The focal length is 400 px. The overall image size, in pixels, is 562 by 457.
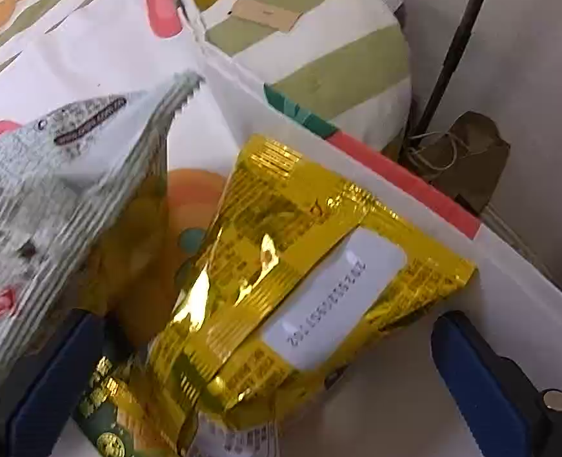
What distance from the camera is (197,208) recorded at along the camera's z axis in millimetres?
174

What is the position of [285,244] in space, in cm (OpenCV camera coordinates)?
(0.1, 0.4, 10.9)

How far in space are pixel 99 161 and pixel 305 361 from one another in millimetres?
80

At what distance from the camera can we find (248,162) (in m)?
0.124

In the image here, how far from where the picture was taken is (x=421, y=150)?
2.083ft

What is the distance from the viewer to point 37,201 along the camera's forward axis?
0.099 m

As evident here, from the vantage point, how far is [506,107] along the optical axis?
0.599 m

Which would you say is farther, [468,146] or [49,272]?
[468,146]

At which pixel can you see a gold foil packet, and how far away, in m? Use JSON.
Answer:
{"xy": [296, 279], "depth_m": 0.103}

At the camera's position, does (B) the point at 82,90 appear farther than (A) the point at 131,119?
Yes

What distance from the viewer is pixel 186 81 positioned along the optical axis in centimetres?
11.8

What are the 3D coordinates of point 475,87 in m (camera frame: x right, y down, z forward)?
(0.357, -0.250, 0.628)

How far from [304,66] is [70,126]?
1.227 feet

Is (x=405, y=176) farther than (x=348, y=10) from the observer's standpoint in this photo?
No

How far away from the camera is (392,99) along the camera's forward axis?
0.483 m

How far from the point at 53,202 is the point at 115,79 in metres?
0.150

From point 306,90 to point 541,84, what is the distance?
401 mm

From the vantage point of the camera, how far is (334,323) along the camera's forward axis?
96 millimetres
